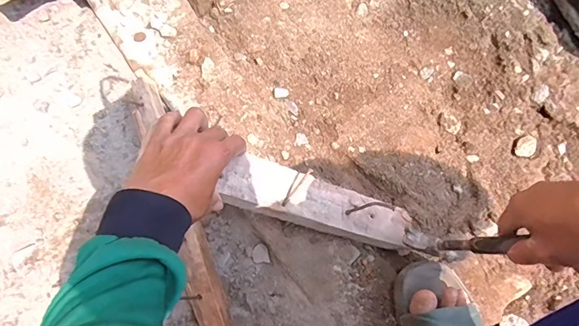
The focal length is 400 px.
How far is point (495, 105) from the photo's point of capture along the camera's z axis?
655 millimetres

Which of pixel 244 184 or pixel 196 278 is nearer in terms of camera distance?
pixel 244 184

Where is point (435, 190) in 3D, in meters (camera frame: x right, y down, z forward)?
(0.227, 0.043, 0.618)

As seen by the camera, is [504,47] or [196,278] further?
[504,47]

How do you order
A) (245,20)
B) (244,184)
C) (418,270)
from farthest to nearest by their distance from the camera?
(245,20) > (418,270) > (244,184)

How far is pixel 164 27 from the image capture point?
65.4cm

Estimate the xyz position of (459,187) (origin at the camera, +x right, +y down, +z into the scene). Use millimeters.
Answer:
(269, 38, 628)

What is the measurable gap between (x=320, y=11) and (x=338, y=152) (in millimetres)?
270

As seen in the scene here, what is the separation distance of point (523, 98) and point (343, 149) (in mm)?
312

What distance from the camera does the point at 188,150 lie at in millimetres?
367

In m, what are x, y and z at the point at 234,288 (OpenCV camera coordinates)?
(-0.085, 0.192, 0.609)

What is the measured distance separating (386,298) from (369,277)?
0.036m

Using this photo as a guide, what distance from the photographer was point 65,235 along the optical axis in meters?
0.578

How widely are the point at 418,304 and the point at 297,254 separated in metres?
0.174

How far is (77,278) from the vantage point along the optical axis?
25.3 cm

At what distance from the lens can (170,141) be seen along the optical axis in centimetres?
37.8

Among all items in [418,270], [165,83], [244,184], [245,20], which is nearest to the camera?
[244,184]

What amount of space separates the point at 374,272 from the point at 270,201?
0.206 metres

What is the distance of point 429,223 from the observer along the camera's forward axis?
1.989ft

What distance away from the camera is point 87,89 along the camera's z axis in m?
0.676

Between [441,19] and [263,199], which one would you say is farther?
[441,19]

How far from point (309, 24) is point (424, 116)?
0.844 ft

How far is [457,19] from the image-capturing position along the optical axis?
0.679m
